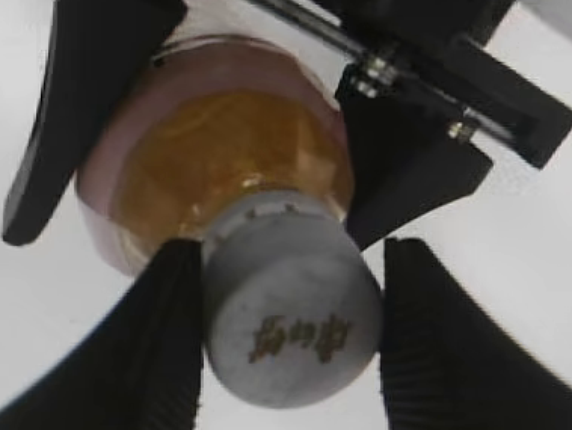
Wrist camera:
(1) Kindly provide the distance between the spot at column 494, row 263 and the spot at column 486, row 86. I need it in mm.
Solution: about 254 mm
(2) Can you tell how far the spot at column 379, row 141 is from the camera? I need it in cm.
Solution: about 18.3 cm
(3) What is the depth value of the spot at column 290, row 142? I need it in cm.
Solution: about 14.4 cm
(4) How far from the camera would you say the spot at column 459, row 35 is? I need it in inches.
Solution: about 5.2 in
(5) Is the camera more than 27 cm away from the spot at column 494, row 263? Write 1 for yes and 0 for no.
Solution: 1
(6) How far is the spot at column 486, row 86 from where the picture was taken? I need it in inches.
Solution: about 6.6 in
